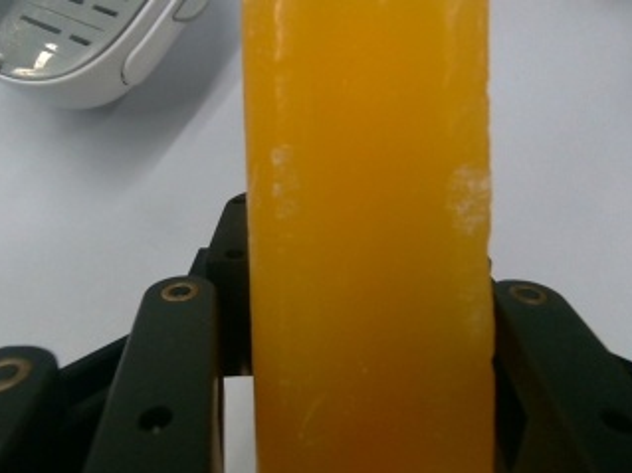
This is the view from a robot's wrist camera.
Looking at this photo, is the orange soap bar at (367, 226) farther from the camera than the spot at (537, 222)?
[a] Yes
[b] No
[b] No
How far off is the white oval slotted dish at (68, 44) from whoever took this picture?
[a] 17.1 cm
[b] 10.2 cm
[a] 17.1 cm
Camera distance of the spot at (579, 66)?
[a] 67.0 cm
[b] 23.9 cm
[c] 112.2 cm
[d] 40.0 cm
[b] 23.9 cm
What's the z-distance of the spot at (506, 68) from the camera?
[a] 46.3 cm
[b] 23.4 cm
[b] 23.4 cm
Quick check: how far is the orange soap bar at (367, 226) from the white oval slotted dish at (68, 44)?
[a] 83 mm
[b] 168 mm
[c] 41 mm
[b] 168 mm
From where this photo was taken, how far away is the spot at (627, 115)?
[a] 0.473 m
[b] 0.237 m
[b] 0.237 m
